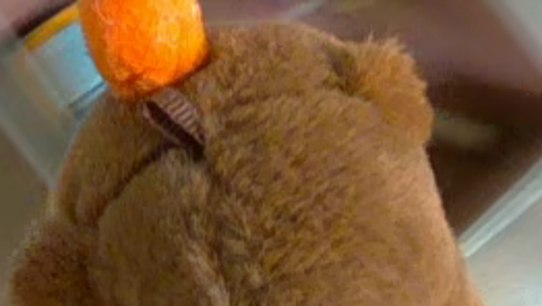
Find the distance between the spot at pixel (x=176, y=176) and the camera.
8.8 centimetres
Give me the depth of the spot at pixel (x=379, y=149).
9.4 centimetres
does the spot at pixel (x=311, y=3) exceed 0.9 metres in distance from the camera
no
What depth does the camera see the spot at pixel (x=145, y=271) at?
8.4 centimetres
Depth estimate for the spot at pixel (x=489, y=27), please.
33.9 centimetres
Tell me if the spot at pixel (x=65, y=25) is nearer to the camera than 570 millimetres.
yes
